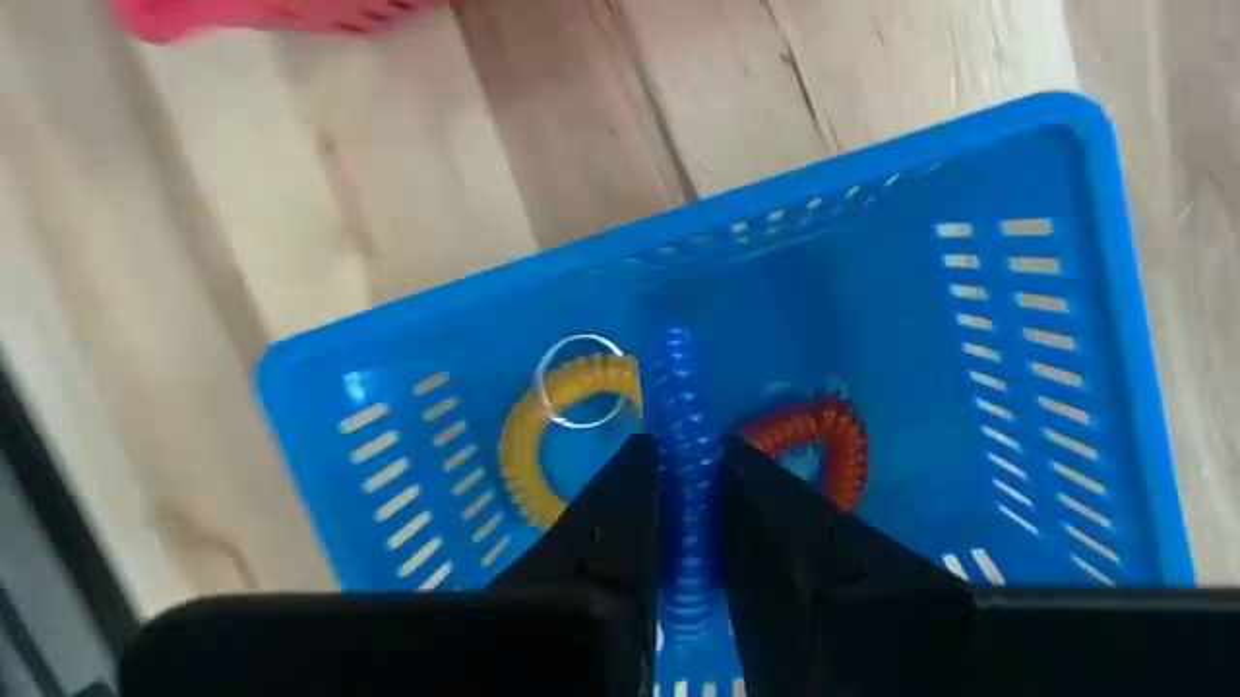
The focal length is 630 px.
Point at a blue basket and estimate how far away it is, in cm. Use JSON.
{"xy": [1008, 213], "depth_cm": 11.5}
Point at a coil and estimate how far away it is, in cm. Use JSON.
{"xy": [677, 465], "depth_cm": 9.5}
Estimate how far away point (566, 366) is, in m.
0.17
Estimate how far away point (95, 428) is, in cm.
20.4
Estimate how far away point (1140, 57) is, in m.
0.14
